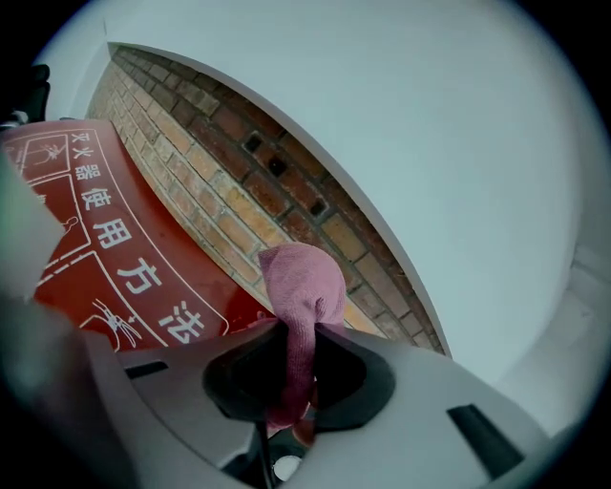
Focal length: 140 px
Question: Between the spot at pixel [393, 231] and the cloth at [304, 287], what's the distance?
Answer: 0.133 m.

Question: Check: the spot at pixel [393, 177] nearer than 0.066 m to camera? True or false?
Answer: False.

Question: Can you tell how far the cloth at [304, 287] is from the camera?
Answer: 0.097 m.

